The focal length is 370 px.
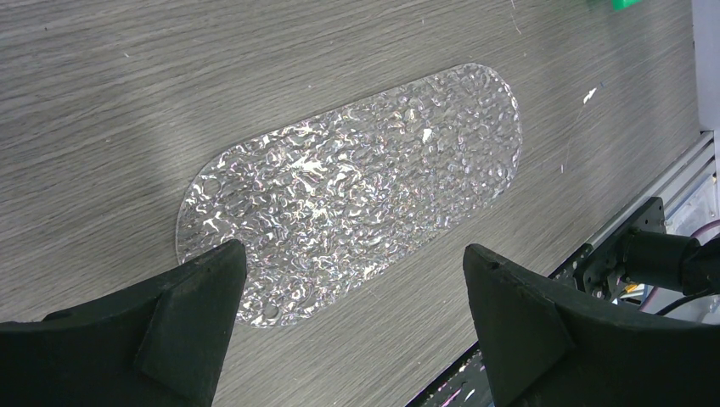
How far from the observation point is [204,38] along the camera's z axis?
195 mm

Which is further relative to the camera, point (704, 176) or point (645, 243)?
point (704, 176)

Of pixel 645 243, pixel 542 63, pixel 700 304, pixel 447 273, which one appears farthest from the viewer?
pixel 700 304

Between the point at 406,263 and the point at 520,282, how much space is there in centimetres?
18.2

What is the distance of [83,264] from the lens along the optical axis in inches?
6.92

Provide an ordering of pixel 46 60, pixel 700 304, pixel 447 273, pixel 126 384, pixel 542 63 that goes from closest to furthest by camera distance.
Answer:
pixel 126 384 → pixel 46 60 → pixel 447 273 → pixel 542 63 → pixel 700 304

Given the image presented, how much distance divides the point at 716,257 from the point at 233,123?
1.475ft

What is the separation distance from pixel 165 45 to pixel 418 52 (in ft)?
0.550

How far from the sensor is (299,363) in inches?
9.44

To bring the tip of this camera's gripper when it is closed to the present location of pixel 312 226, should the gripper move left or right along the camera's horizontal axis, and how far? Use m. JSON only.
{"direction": "left", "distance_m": 0.028}

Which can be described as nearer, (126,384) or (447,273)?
(126,384)

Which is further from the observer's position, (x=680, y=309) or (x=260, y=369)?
(x=680, y=309)

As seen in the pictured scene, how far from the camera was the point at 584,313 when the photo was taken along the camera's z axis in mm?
75

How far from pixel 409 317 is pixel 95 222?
215 mm

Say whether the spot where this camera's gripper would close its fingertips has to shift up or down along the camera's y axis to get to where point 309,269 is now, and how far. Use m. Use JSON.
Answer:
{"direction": "down", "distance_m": 0.023}

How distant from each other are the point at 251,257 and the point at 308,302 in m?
0.050

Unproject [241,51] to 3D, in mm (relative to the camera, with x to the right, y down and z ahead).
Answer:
(-67, -87, 205)

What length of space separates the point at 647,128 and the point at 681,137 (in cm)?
10.8

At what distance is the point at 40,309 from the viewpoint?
169 mm

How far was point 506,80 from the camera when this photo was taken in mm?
320

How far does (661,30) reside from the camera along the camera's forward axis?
46.2 cm

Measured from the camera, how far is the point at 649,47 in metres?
0.448

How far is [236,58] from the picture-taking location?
0.204 m

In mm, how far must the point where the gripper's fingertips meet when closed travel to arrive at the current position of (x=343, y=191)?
100

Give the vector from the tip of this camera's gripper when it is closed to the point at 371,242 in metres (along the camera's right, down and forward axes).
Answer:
(0.011, 0.008, 0.110)

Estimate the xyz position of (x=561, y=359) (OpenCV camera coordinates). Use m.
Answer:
(0.043, 0.033, 0.077)

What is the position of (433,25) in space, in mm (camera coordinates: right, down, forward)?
(55, -136, 273)
